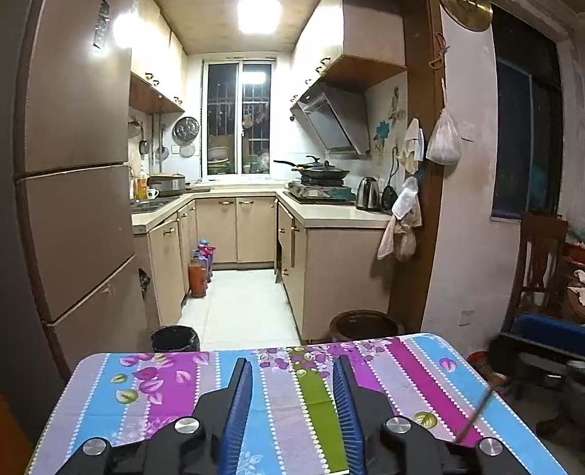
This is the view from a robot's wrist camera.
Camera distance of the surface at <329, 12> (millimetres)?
around 1568 mm
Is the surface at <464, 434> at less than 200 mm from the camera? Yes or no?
no
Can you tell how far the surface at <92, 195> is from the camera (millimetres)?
around 789 mm
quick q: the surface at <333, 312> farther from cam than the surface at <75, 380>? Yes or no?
yes
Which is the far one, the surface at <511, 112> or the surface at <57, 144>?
the surface at <511, 112>
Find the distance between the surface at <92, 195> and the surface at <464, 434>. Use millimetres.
around 1043 mm
